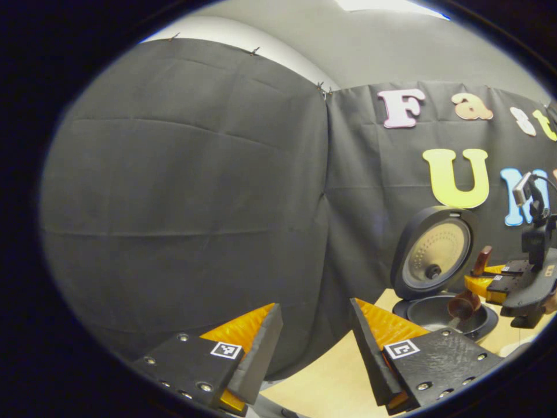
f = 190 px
the surface at column 317, row 168 to the surface at column 282, row 280 depth separation = 20.7 cm
